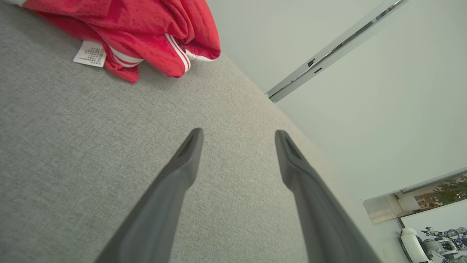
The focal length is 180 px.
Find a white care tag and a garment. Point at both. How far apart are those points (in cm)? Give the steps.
White care tag: pixel (91, 55), depth ≈ 17.3 cm
Garment: pixel (161, 31), depth ≈ 18.9 cm
Offset in the image plane ≈ 7.2 cm
Depth offset = 18.9 - 17.3 = 1.6 cm
Straight-line distance = √(offset in the image plane² + depth offset²) = √(7.2² + 1.6²) = 7.4 cm
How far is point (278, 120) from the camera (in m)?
0.441
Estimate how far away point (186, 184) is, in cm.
7.7
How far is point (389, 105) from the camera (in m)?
0.837
